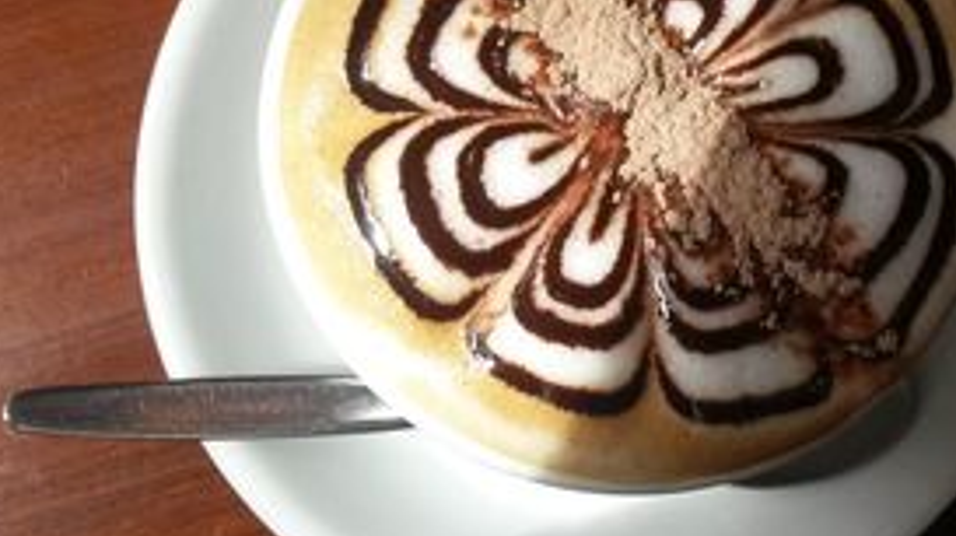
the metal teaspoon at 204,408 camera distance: 0.358 m.
